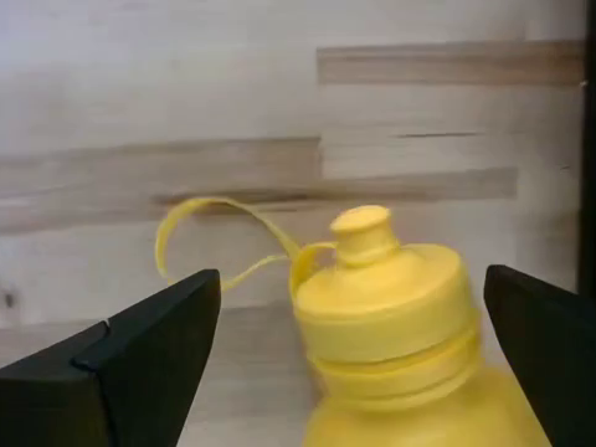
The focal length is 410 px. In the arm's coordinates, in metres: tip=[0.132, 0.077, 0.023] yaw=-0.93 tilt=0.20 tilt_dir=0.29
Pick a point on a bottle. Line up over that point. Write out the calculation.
Bottle: pixel (416, 395)
Spot straight below the gripper: (363, 289)
Offset right in the picture ≈ 0.014 m
Offset up in the picture ≈ -0.027 m
Picture right, in the arm's axes = (cos(yaw), sin(yaw)) = (cos(-0.93), sin(-0.93)) = (0.598, -0.802)
Picture up, in the arm's axes = (-sin(yaw), cos(yaw)) = (0.802, 0.598)
Move = offset right × picture right + offset up × picture up = 0.014 × (0.598, -0.802) + (-0.027) × (0.802, 0.598) = (-0.013, -0.027) m
Goal = tip + move = (0.132, 0.077) + (-0.013, -0.027) = (0.119, 0.050) m
Distance to move = √((-0.013)² + (-0.027)²) = 0.030 m
Lined up already (within 0.02 m)? 0.030 ≥ 0.02, so no
